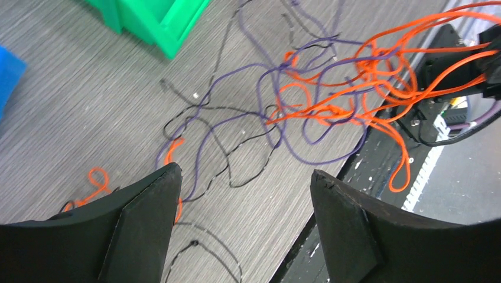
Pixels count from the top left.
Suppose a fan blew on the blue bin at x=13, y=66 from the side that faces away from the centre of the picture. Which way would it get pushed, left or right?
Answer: right
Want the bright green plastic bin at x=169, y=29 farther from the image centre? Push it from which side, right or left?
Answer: right
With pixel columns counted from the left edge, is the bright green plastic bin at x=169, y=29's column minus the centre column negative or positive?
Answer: negative
